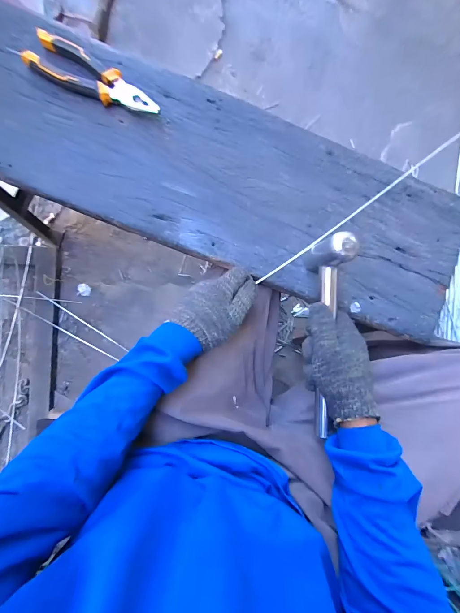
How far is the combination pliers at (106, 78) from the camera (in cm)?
41.2
